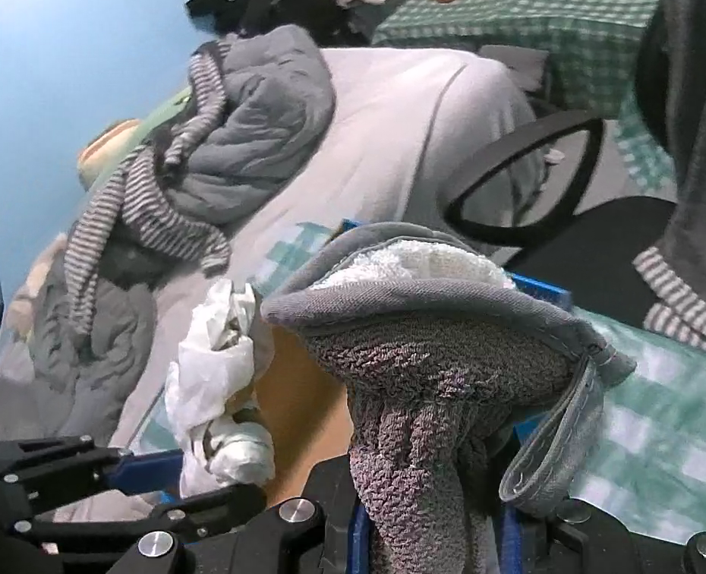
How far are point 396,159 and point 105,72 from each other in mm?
1555

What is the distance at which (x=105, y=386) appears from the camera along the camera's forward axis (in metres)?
1.101

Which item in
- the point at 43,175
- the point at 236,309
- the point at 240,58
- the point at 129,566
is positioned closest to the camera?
the point at 129,566

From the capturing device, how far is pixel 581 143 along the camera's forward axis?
1390 millimetres

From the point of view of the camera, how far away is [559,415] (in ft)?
0.267

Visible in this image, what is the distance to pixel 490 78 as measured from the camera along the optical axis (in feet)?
3.709

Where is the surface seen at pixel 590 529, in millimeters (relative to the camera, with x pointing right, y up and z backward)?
(41, -43, -67)

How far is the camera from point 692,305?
500mm

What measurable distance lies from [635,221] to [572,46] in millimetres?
948

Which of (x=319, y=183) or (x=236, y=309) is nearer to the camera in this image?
(x=236, y=309)

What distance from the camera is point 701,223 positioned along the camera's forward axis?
1.691ft

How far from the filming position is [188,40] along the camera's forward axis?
1.916 m

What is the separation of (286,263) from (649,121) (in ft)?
1.813

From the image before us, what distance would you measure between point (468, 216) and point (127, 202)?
0.915 m

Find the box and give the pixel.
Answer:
[301, 392]

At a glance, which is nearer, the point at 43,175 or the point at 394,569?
the point at 394,569

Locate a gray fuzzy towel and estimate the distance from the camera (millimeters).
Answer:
(430, 422), 85 millimeters

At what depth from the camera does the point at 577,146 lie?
1390 millimetres

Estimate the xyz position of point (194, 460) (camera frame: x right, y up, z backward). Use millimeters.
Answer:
(-73, -75, -191)
